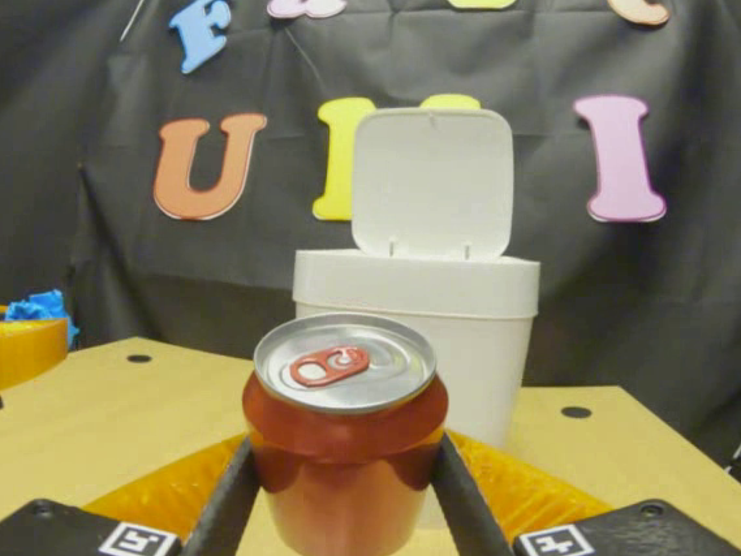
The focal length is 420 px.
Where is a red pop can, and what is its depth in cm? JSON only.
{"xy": [343, 392], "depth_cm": 10.3}
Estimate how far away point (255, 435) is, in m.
0.108
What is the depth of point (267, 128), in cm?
91.4
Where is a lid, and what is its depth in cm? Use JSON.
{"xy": [430, 151], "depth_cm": 47.2}
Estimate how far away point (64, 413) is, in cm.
48.1
